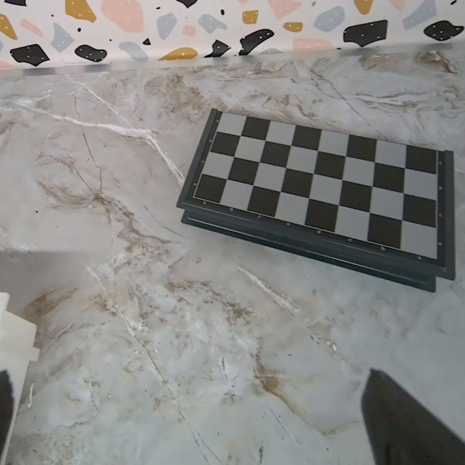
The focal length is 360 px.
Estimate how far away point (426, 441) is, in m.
0.071
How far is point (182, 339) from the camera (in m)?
0.332
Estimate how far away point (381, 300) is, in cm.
32.8
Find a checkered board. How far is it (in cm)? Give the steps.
Pixel: (361, 192)
Edge pixels: (197, 150), (449, 215)
Size in the image = √((449 - 197)² + (215 - 150)²) = 260 px
Physical size ≈ 24.2 cm
Depth = focal length · physical size / size in the image = 360 · 24.2 / 260 = 33.5 cm
